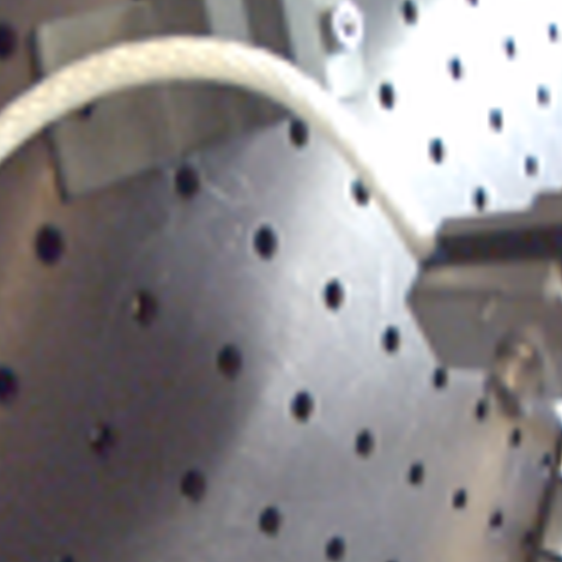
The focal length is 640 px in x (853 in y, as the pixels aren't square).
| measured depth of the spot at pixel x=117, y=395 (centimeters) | 14 |
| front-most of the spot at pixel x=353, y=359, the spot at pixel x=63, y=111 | spot at pixel x=63, y=111 |
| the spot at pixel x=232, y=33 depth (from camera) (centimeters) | 12 |
